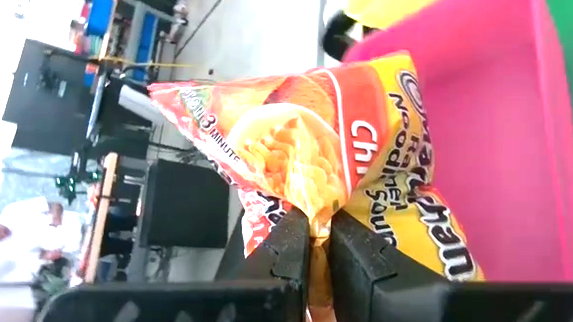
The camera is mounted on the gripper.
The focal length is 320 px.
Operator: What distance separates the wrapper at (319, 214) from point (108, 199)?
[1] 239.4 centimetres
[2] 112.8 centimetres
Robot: [1]
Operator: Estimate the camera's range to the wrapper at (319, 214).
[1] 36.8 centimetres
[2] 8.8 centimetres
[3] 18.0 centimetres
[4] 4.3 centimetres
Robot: [2]
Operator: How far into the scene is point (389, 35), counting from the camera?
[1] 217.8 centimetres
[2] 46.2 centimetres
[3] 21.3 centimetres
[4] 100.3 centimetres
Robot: [3]
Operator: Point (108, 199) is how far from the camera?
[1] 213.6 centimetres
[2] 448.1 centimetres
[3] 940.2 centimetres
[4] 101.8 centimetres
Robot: [1]
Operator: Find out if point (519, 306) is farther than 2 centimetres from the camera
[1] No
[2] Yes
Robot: [2]
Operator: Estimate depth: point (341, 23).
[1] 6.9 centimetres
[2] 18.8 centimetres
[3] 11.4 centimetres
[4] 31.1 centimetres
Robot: [4]
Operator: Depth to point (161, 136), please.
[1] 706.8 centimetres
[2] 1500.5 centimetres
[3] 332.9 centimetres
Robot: [3]
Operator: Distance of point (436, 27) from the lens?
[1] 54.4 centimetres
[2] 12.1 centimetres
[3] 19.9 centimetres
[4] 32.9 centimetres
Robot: [3]
